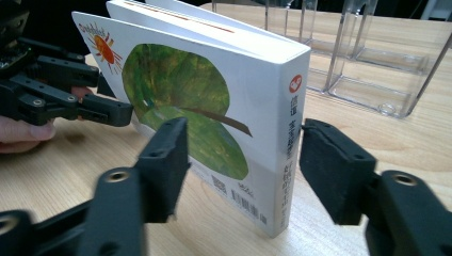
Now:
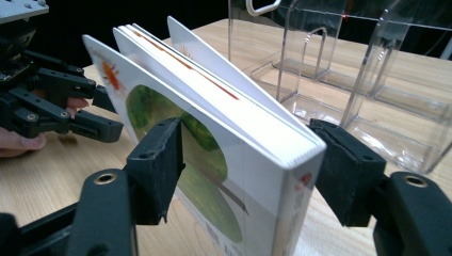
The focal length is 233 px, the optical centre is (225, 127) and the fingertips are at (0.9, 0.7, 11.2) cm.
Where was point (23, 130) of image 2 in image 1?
[31, 117]
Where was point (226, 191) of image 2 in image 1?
[230, 122]
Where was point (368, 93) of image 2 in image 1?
[348, 55]
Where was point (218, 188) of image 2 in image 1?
[221, 123]
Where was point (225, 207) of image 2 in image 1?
[230, 142]
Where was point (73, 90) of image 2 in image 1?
[75, 78]
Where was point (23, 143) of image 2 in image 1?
[33, 134]
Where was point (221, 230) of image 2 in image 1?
[226, 174]
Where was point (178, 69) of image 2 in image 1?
[175, 21]
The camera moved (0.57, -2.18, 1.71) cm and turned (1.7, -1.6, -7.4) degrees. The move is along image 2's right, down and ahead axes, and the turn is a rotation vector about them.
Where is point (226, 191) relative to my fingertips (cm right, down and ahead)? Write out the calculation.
In image 1: (230, 122)
Lens distortion: small
Without the rotation = (230, 122) rotated by (-1.7, 1.6, 7.4) degrees = (237, 130)
Parallax in y = 130 - 191 = -61 px
Pixels from centre = 130 - 127 = 3 px
Depth = (focal length * move down - pixels from centre * move ahead) / parallax = (233 * (-2.18) - 3 * 1.71) / (-61) = (-507.94 - 5.13) / (-61) = -513.07 / (-61) = 8.4 cm
Right of the camera = (x - centre x) * depth / focal length = (226 - 225) * 8.4 / 233 = 0.0 cm
Down from the camera = (y - centre y) * depth / focal length = (191 - 127) * 8.4 / 233 = 2.3 cm
From the fingertips = (right, down, depth) - fingertips = (0.0, 2.3, 8.4) - (0.9, 0.7, 11.2) = (-0.9, 1.6, -2.8) cm
Would the fingertips close on that exact spot? maybe
